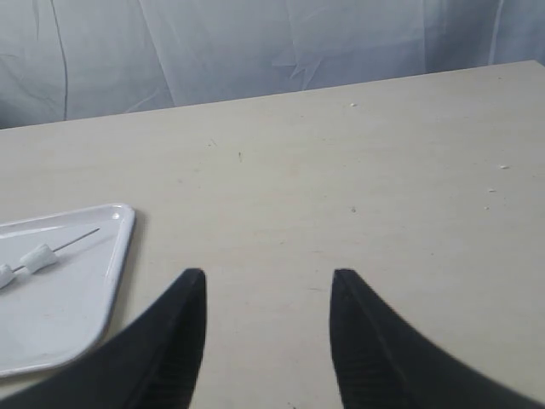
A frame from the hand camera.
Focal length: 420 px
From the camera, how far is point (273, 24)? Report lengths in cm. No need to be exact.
73 cm

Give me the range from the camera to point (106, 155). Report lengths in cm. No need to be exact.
60 cm

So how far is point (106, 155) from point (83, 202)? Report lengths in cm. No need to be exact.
12 cm

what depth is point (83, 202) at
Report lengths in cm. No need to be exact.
50 cm

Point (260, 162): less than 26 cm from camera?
Nope

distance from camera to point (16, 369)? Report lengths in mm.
311 mm

